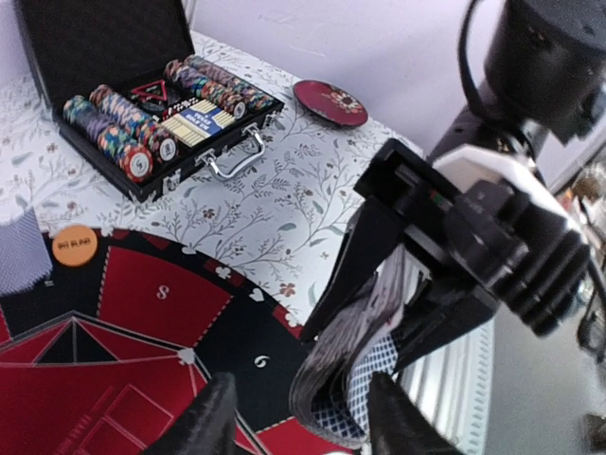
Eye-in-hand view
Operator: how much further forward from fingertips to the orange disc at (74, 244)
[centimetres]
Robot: 16.8 centimetres.
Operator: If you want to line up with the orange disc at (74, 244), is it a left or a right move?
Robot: Left.
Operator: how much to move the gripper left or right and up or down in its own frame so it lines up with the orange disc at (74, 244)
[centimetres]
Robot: Left: 22.4 centimetres and down: 4.5 centimetres.
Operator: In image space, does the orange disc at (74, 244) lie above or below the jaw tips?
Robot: Above.
